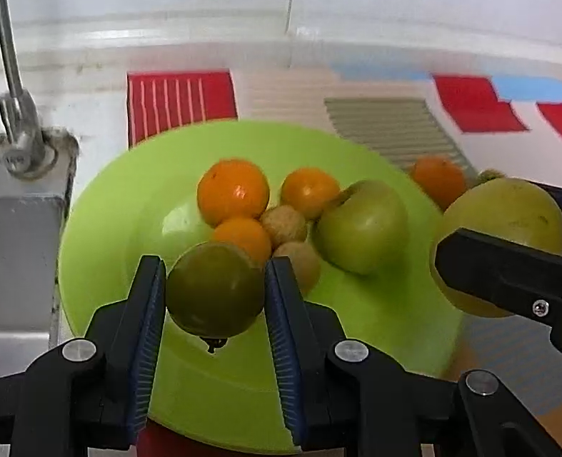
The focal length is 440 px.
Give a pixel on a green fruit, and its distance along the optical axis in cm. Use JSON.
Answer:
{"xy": [215, 288], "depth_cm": 11.3}

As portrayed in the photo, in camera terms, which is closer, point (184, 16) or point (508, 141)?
point (184, 16)

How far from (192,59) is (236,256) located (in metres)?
0.28

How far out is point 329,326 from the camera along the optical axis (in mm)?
96

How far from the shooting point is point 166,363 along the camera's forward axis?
182mm

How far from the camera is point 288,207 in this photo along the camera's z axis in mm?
240

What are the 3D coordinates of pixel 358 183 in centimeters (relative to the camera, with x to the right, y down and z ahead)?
(4.1, -2.3, 23.1)

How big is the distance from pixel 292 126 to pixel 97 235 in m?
0.16

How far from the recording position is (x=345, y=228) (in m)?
0.22

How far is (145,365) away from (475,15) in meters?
0.48

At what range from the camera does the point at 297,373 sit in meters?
0.08

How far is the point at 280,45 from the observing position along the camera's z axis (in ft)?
1.19

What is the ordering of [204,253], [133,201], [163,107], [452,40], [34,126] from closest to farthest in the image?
[204,253]
[133,201]
[34,126]
[163,107]
[452,40]

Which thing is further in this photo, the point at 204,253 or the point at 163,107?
the point at 163,107

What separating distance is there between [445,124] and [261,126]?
0.609 feet

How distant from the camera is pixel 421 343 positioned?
0.21 m

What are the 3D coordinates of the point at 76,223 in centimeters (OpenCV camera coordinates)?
(-10.7, -0.1, 21.4)

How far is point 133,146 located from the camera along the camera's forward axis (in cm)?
28.1
